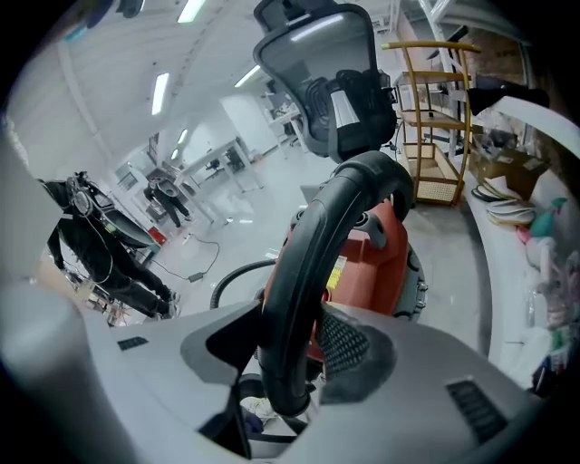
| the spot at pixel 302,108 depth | 53.6 centimetres |
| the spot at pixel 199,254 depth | 137.9 centimetres |
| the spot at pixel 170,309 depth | 82.0 centimetres |
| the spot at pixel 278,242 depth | 95.3 centimetres |
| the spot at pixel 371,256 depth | 15.9 centimetres |
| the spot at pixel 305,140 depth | 66.1 centimetres |
